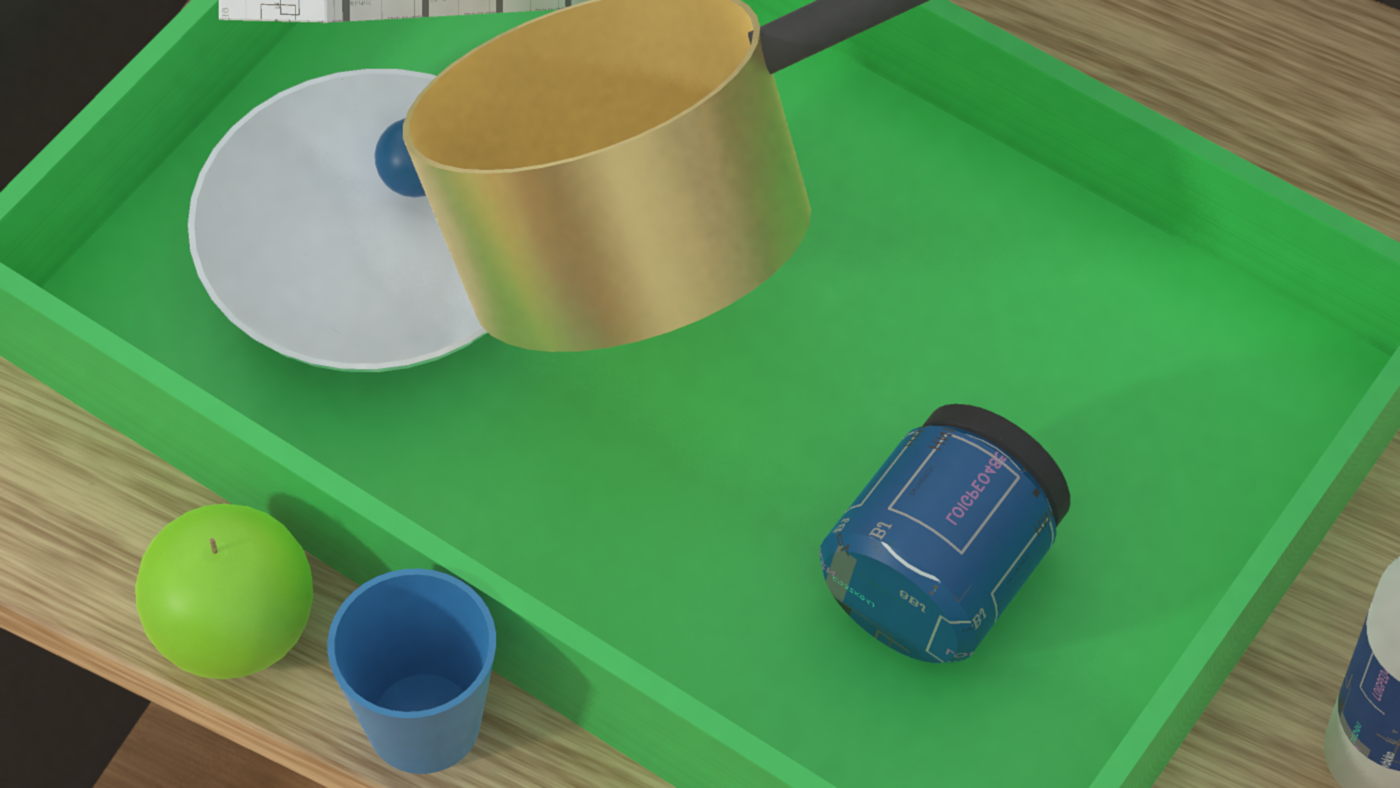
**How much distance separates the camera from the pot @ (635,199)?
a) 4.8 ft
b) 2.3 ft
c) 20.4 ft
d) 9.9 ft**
a

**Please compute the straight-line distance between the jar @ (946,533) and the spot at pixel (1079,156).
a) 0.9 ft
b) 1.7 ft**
a

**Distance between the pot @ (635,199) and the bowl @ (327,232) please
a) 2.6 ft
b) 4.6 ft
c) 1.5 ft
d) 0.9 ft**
d

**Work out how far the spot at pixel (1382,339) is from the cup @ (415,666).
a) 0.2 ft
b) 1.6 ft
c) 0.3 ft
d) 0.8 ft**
b

